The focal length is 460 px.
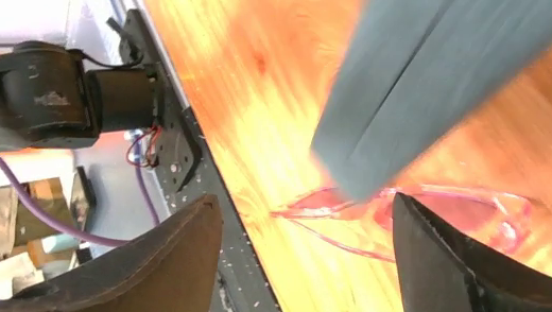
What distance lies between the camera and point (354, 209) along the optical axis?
0.920 ft

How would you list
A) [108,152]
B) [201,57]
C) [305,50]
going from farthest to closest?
[108,152] → [201,57] → [305,50]

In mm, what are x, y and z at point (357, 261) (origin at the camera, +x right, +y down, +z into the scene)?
(52, 66, 285)

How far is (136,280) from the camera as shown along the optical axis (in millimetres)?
82

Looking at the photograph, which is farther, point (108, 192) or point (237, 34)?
point (108, 192)

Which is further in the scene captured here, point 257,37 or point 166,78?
point 166,78

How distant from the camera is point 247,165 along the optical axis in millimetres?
372

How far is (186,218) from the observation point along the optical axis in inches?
4.72

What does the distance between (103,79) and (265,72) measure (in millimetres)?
187

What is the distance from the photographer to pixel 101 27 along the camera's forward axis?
0.602 meters

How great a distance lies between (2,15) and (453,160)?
27.81 inches

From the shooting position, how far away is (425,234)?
10.6 cm

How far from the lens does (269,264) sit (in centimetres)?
36.8

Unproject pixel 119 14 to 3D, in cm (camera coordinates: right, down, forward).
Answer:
(-18.2, -16.6, 54.3)

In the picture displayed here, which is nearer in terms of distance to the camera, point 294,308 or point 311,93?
point 311,93

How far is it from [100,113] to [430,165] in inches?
12.62

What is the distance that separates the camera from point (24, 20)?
710 millimetres

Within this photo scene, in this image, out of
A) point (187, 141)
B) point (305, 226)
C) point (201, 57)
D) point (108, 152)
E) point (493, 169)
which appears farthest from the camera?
point (108, 152)

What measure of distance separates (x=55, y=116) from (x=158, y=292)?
0.339 meters

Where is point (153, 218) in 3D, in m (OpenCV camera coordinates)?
(-0.141, 0.072, 0.539)

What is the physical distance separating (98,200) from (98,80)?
1.159ft

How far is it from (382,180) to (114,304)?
11.5 centimetres

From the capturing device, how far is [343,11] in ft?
0.859
